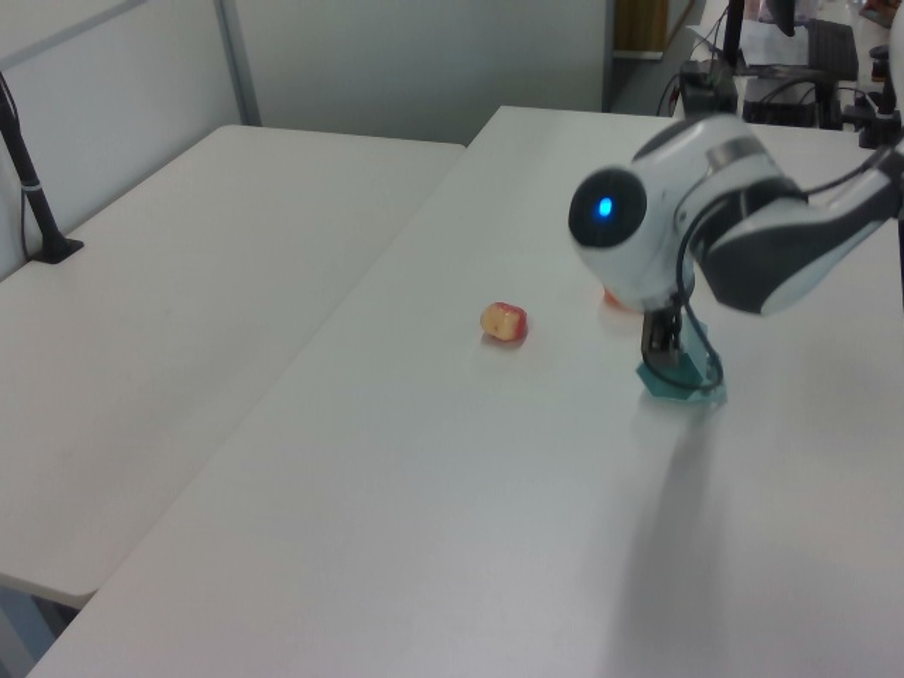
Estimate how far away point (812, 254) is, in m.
0.67
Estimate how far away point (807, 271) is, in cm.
67.8
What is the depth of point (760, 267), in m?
0.68
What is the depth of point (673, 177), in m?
0.70
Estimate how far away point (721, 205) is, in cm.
69.9
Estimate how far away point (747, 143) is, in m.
0.72
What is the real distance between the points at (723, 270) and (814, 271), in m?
0.07
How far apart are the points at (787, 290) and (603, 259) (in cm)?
14.7
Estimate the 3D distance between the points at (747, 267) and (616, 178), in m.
0.13
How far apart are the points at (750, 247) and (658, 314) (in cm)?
21.6
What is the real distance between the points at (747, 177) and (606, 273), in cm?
13.8
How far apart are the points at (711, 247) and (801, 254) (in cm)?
7.1
